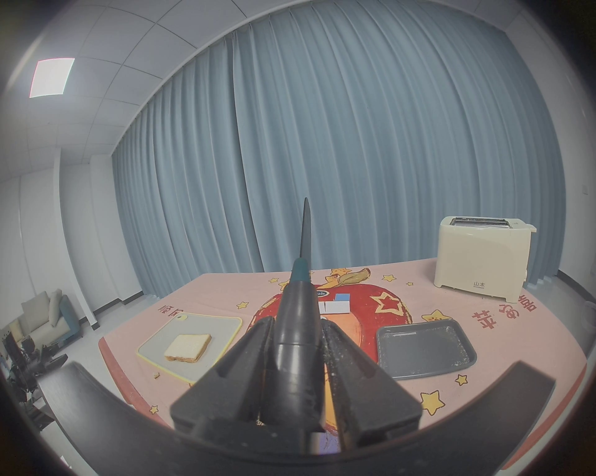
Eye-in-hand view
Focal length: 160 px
Question: How far away from the viewer does the spot at pixel (166, 265) sit? Measure in millimetres. Don't use digits.
Answer: One thousand seven hundred twenty-one millimetres.

Question: How far away from the viewer does the spot at pixel (245, 303) sit? Measure in millimetres. Don't use digits.
Answer: Four hundred forty-four millimetres.

Question: How far away from the viewer does the spot at pixel (318, 260) sit? Measure in millimetres. Don't use digits.
Answer: One thousand one hundred fourteen millimetres.

